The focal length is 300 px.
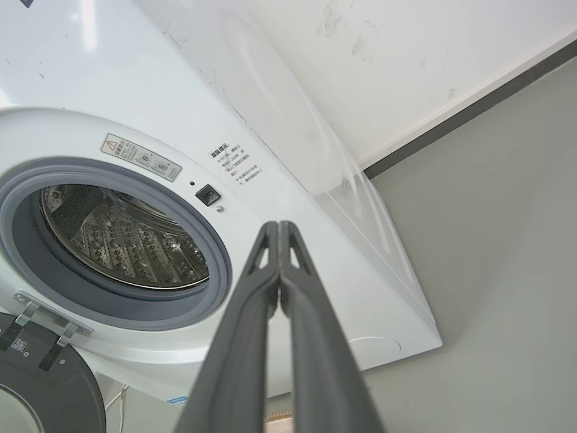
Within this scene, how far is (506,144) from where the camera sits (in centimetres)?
72.1

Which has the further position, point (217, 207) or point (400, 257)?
point (400, 257)

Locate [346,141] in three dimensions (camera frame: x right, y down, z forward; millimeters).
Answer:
(177, -233, 915)

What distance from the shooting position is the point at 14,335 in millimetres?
442

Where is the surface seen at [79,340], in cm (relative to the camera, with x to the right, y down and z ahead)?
(-38.8, 23.1, 52.6)

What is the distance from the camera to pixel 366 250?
0.394 meters

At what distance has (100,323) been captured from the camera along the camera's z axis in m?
0.517

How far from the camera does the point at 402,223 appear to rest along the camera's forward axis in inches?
30.94

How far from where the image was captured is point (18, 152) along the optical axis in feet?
1.002

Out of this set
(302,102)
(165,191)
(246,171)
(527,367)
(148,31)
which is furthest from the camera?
(302,102)

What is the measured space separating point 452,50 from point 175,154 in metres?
0.778

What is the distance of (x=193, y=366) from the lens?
1.846 ft

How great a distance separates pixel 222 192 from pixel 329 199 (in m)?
0.133

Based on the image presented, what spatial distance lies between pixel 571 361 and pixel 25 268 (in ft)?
2.648

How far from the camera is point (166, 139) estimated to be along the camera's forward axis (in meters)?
0.276

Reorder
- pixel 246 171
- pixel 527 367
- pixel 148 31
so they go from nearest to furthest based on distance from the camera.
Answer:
pixel 148 31
pixel 246 171
pixel 527 367

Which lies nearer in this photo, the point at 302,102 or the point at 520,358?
the point at 520,358

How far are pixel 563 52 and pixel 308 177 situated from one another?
85.7 centimetres

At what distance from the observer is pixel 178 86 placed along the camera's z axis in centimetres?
24.7

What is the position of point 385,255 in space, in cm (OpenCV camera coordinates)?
(15.8, 6.3, 49.2)

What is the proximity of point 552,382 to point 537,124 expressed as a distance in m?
0.572

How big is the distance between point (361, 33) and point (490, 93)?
0.388 meters

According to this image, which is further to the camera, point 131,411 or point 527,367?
point 131,411
